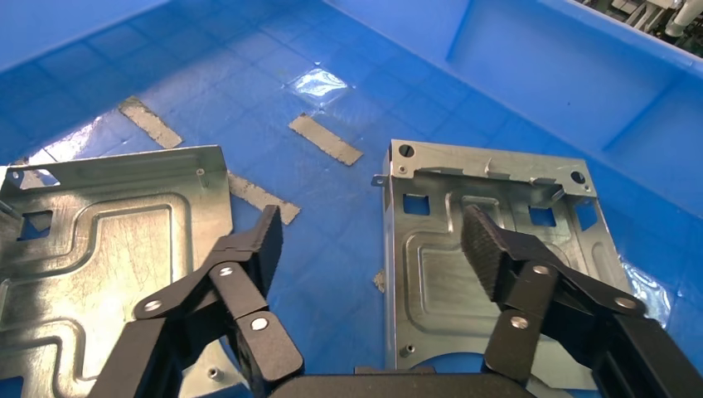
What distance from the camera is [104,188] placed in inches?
9.36

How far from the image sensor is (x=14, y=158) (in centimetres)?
24.4

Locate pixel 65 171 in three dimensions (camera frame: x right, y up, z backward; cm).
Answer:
(-17.9, 2.0, -22.3)

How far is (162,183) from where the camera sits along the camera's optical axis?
24.7 cm

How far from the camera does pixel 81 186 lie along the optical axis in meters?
0.234

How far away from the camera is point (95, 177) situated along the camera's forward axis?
233 millimetres

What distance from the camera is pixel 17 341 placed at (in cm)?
18.5

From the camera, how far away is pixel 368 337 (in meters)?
0.220

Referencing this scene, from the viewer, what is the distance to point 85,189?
23.5 cm

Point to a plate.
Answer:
(439, 265)
